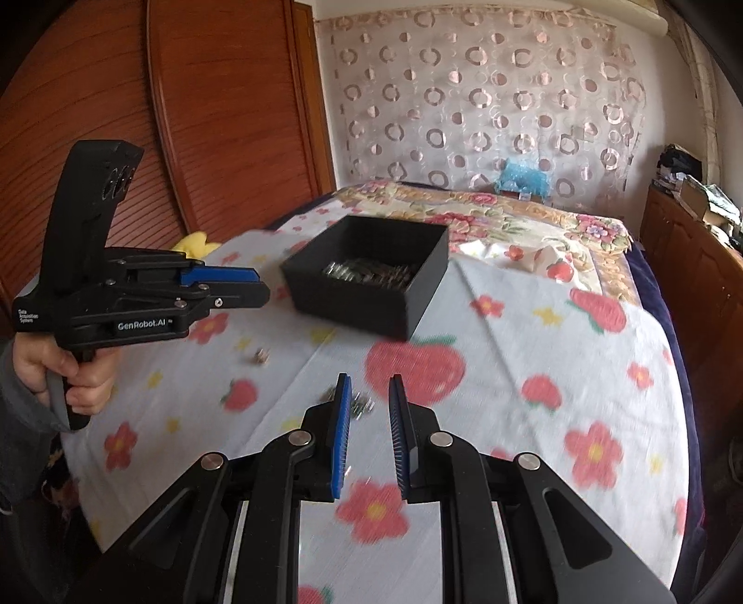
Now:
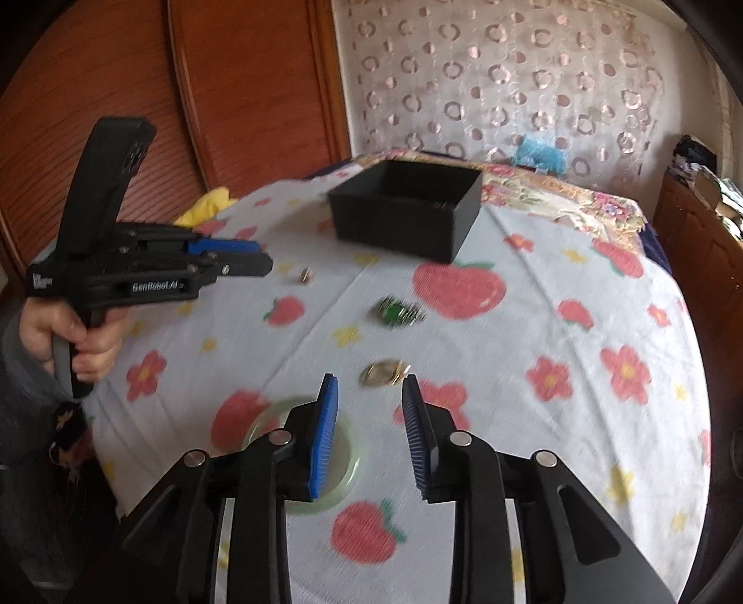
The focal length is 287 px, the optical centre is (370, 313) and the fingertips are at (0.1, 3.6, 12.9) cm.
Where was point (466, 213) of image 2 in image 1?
[425, 282]
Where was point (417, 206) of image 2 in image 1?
[369, 287]
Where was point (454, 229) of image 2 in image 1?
[408, 308]
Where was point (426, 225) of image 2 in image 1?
[379, 305]
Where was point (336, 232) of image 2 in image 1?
[293, 303]
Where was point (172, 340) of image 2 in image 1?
[142, 414]
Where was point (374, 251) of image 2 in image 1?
[331, 326]
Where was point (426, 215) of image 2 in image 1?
[378, 296]
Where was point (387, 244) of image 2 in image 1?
[343, 319]
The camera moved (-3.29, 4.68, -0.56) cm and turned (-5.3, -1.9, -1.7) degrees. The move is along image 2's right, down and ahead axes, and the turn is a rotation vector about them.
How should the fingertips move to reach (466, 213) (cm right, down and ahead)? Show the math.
Same point in image 1: (425, 282)
Lens distortion: too large to triangulate
Estimated depth ≈ 24.3 cm
Right of the camera ≈ 8.8 cm
Down from the camera ≈ -9.3 cm
Offset = (right, down, depth) − fingertips = (8.8, -9.3, 24.3) − (0.1, 3.6, 12.9) = (8.7, -12.9, 11.4) cm
If I closed now, would that point be between the fingertips? no
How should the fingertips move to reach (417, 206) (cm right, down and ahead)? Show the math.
Same point in image 1: (369, 287)
Lens distortion: too large to triangulate
Estimated depth ≈ 22.3 cm
Right of the camera ≈ 3.9 cm
Down from the camera ≈ -8.8 cm
Offset = (right, down, depth) − fingertips = (3.9, -8.8, 22.3) − (0.1, 3.6, 12.9) = (3.8, -12.4, 9.4) cm
If I closed now, would that point be between the fingertips? no
